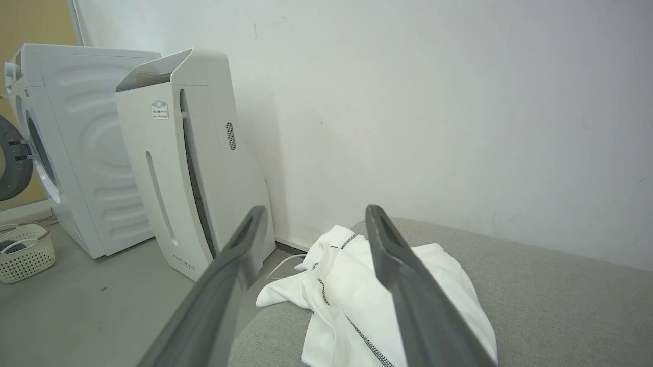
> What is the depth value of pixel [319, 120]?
~33.6 in.
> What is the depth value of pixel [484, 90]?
~22.2 in.
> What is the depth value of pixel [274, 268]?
~42.5 in.
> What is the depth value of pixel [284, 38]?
~32.5 in.
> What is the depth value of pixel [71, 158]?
~36.7 in.
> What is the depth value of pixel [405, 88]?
~26.1 in.
